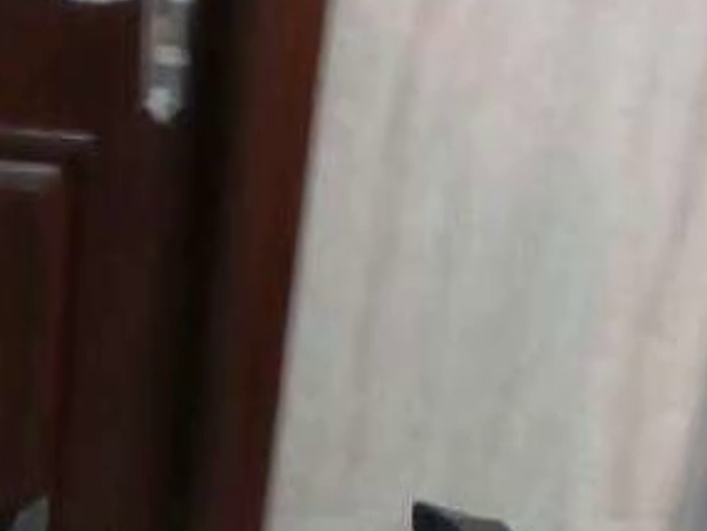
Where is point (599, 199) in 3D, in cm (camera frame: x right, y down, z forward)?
(24.3, -5.1, 89.2)

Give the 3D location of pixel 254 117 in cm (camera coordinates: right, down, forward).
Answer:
(-8.8, -9.7, 70.5)

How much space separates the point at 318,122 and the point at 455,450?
326mm

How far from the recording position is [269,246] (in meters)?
0.75

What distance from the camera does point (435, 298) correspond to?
2.832 ft

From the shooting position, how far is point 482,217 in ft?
2.81

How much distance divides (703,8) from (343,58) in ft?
1.20

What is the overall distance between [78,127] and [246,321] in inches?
8.22

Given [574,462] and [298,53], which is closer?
[298,53]

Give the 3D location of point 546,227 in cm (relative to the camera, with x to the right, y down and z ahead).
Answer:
(19.0, -3.0, 88.2)

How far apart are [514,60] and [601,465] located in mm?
371

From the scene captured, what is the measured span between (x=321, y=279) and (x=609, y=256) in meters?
0.31

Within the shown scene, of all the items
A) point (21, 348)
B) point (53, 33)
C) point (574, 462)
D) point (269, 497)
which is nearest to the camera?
point (53, 33)

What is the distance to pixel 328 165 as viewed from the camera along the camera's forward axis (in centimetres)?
78.2

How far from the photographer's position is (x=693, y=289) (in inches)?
37.54

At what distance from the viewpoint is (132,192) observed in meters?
0.76

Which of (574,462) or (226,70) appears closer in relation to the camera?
(226,70)

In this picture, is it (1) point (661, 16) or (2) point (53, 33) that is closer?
(2) point (53, 33)

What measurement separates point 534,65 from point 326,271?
24.9 centimetres

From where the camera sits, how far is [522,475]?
3.129 ft

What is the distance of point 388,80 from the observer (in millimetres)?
785

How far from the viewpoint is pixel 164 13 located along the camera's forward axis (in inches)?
28.01

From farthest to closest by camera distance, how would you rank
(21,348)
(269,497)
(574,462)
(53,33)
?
1. (574,462)
2. (269,497)
3. (21,348)
4. (53,33)
